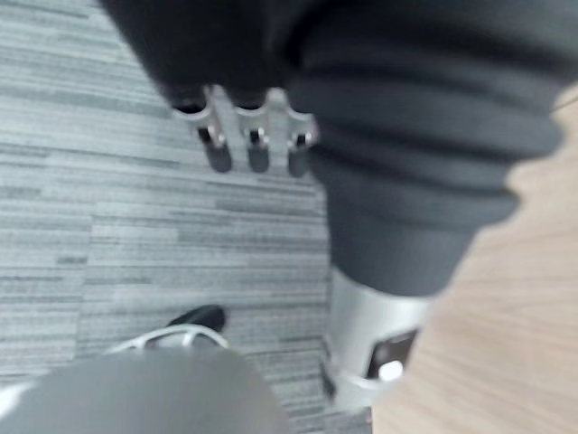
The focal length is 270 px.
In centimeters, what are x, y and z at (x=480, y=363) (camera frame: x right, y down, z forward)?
(33.6, 25.7, 49.8)

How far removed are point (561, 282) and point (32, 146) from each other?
2.927 feet

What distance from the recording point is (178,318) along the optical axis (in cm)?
53.4

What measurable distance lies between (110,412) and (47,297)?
0.527m

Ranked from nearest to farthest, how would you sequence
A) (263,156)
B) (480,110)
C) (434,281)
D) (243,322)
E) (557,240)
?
(480,110) → (434,281) → (263,156) → (557,240) → (243,322)

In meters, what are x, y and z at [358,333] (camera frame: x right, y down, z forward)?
(0.017, 0.030, 0.075)

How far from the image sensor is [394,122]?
0.045m

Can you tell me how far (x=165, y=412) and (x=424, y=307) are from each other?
0.408ft

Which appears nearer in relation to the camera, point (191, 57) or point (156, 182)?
point (191, 57)

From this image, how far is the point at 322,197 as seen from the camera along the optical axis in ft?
2.329

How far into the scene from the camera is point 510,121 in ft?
0.133

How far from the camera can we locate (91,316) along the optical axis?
0.507 meters

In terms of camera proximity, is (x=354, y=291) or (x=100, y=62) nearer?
(x=354, y=291)

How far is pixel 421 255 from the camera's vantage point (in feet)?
0.186

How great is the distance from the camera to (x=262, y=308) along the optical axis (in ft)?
1.988

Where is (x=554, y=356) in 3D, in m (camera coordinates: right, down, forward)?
(0.336, 0.174, 0.350)

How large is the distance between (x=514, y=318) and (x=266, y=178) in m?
0.543

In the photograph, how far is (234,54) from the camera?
60mm

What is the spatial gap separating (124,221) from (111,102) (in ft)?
0.873

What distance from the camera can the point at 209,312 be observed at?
54.8cm

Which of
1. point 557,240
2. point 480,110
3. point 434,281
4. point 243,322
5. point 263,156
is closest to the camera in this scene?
point 480,110

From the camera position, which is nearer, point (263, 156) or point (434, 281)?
point (434, 281)

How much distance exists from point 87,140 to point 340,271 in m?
0.689
